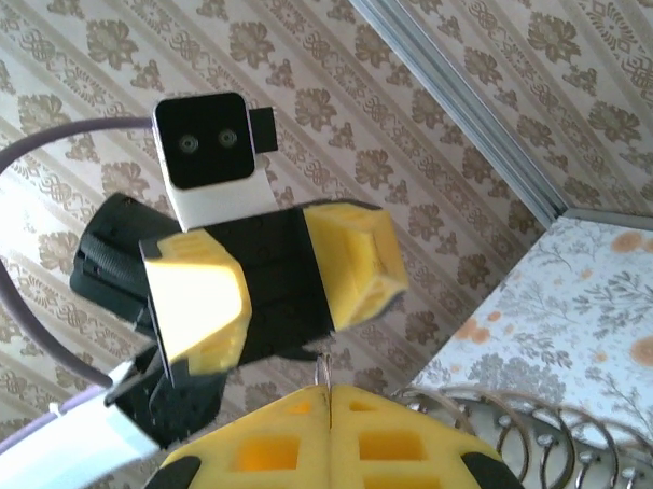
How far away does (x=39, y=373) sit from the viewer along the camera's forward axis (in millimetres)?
654

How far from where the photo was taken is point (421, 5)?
60.1cm

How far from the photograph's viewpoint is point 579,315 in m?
0.561

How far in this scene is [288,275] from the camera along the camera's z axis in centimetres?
20.6

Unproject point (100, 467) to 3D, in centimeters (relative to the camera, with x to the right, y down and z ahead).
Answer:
(-15.9, 15.7, 29.1)

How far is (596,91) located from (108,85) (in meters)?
0.647

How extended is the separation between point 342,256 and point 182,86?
564 mm

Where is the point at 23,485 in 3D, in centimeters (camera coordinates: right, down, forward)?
(-21.4, 17.0, 29.2)

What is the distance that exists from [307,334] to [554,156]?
0.625 m

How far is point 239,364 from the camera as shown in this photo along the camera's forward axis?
0.620 feet

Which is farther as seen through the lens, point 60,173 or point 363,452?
point 60,173

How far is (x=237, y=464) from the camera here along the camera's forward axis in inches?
2.59

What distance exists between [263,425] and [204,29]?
2.188 ft

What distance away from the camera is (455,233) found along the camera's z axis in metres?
0.763

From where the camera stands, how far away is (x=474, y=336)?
684mm

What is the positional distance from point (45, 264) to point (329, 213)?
622 mm

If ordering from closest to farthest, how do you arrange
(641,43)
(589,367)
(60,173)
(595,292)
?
1. (641,43)
2. (589,367)
3. (595,292)
4. (60,173)

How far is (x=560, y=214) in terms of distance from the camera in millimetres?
765

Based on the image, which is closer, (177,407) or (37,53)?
(177,407)

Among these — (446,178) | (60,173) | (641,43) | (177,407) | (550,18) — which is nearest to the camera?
(177,407)

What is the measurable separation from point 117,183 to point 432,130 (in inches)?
20.20

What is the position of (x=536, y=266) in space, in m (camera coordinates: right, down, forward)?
(0.343, 0.036, 0.686)

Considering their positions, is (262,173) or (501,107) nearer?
(262,173)
